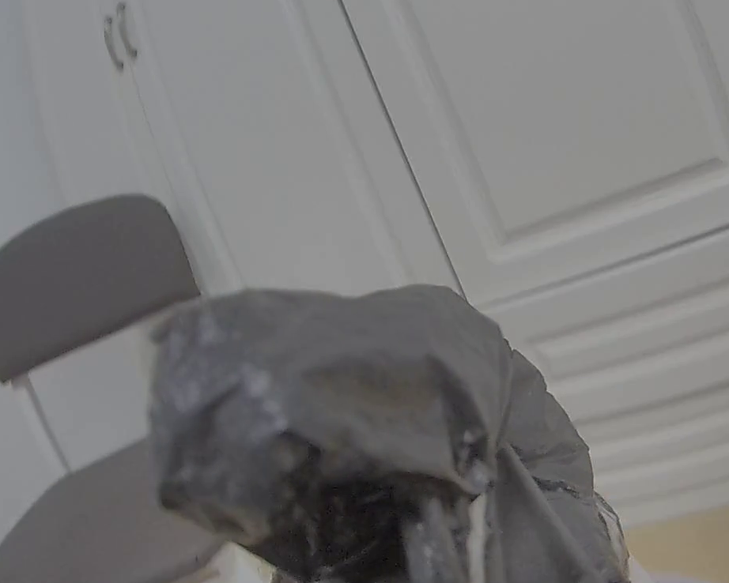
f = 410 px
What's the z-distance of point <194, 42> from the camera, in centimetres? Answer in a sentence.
From the lens, point <194, 42> is about 53.0cm away.
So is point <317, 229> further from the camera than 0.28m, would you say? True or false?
true
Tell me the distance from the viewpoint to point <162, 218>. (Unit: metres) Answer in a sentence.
From the lens, point <162, 218> is about 0.627m away.
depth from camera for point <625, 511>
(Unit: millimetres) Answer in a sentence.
The range from the camera to point <625, 511> is 515mm.
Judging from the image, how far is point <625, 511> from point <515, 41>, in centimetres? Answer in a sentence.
Measured in 3D, the distance from point <625, 511> to point <515, 41> is 67.1cm.
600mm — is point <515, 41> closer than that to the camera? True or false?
true
